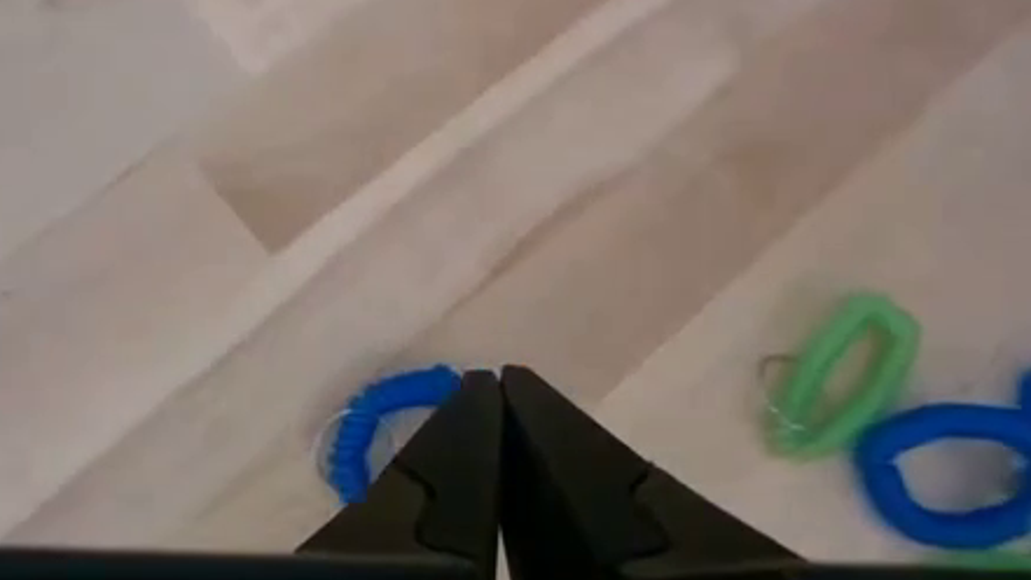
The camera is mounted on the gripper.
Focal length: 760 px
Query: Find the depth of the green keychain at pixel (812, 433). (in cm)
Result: 23.1 centimeters
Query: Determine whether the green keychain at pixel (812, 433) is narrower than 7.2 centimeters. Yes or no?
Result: Yes
